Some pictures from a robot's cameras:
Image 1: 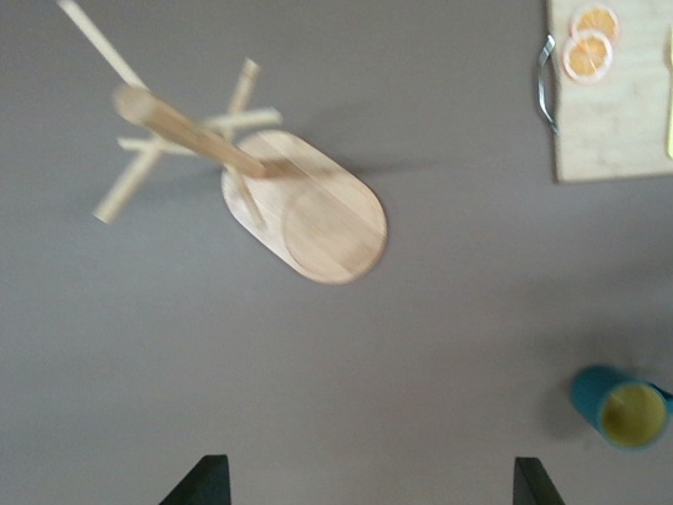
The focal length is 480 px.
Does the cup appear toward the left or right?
Right.
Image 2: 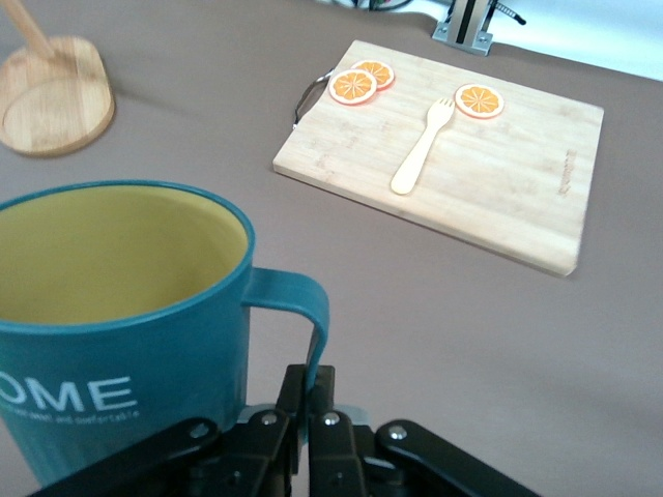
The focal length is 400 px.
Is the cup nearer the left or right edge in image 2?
Left.
